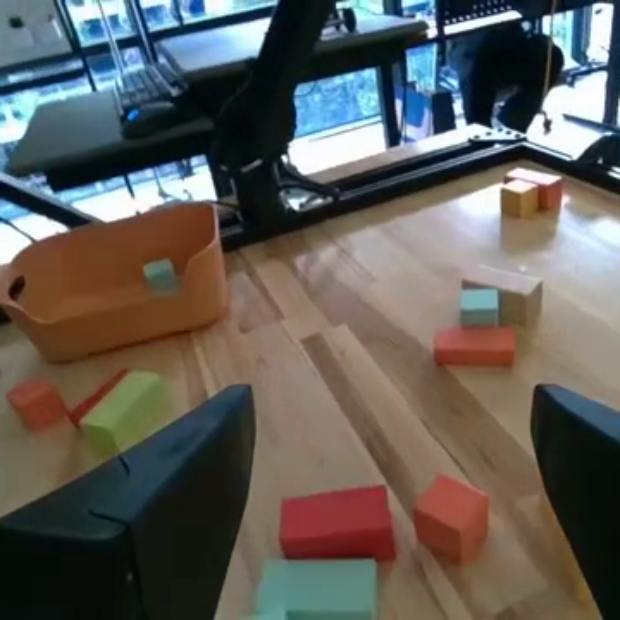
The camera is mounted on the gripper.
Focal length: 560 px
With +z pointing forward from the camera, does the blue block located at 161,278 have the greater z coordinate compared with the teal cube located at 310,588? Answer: yes
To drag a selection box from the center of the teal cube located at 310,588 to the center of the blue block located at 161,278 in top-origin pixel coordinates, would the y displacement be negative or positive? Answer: negative
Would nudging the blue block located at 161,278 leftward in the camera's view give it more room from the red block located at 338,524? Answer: yes
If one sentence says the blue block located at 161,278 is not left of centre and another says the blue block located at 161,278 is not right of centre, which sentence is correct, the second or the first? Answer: the second
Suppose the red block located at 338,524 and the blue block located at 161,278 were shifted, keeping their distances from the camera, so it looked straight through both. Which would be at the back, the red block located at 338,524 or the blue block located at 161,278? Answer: the blue block
